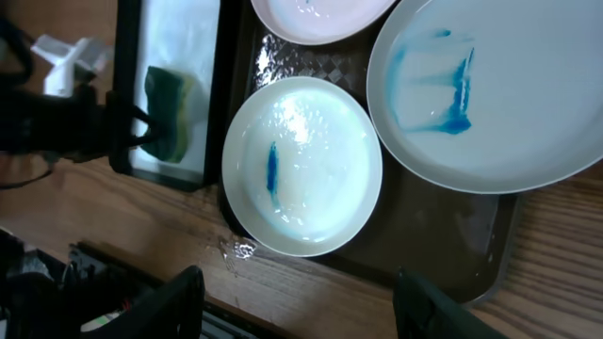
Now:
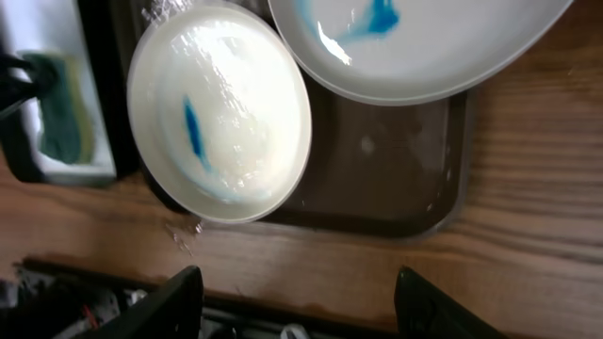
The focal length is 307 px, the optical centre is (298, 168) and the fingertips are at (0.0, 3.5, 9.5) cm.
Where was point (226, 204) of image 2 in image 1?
[281, 238]
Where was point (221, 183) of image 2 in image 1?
[283, 218]
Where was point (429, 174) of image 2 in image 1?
[472, 254]
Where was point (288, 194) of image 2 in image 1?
[345, 243]
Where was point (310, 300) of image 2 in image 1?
out of view
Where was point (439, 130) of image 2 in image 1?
[488, 219]
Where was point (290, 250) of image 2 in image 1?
[330, 292]
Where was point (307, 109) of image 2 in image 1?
[379, 176]
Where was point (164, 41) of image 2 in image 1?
[271, 97]
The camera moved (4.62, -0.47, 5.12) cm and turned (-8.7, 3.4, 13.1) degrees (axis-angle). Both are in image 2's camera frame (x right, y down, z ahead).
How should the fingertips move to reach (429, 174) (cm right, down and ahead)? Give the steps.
Match in image 1: (472, 254)
Lens distortion: small, but the parallax is too slight for a reliable depth
Depth ≈ 22.7 cm
Right of the camera = (x - centre x) · depth / focal length = (429 - 298) · 22.7 / 307 = 9.7 cm
Down from the camera = (y - centre y) · depth / focal length = (174 - 168) · 22.7 / 307 = 0.4 cm
From the fingertips = (right, down, depth) - fingertips = (9.7, 0.4, 22.7) - (0.0, 3.5, 9.5) = (9.7, -3.1, 13.2) cm
Between the fingers? no
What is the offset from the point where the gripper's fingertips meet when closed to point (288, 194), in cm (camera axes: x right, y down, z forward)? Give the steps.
Match in image 1: (345, 243)
Lens distortion: small
Without the rotation = (345, 243) rotated by (8.7, -3.4, -13.1) degrees = (336, 185)
Parallax in x = 336 - 288 = 48 px
Pixels from centre = 336 - 298 = 38 px
Depth = (focal length · move right - pixels from centre · move ahead) / parallax = (307 · 4.62 - 38 · 5.12) / 48 = (1418.34 - 194.56) / 48 = 1223.78 / 48 = 25.5 cm
Right of the camera = (x - centre x) · depth / focal length = (288 - 298) · 25.5 / 307 = -0.8 cm
Down from the camera = (y - centre y) · depth / focal length = (194 - 168) · 25.5 / 307 = 2.2 cm
From the fingertips = (right, down, depth) - fingertips = (-0.8, 2.2, 25.5) - (0.0, 3.5, 9.5) = (-0.8, -1.3, 16.0) cm
Between the fingers? no
